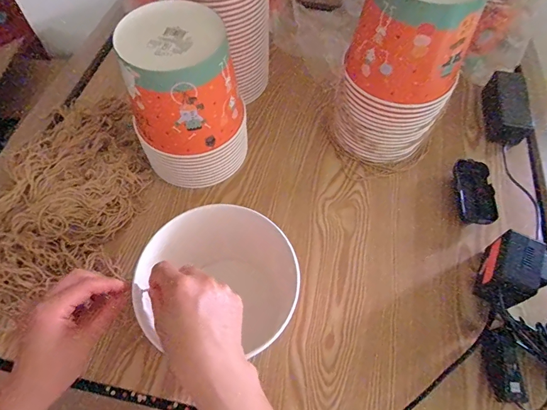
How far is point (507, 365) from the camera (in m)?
0.420
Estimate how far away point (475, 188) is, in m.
0.545
